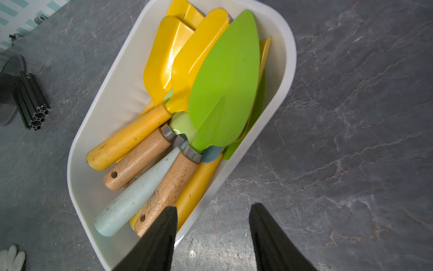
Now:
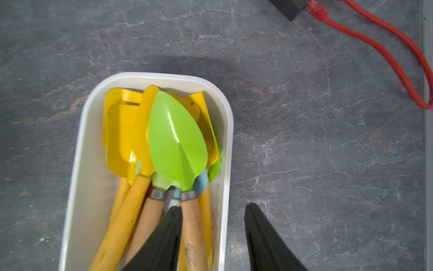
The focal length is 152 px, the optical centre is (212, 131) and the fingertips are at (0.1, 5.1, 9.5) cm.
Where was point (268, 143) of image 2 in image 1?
[345, 105]
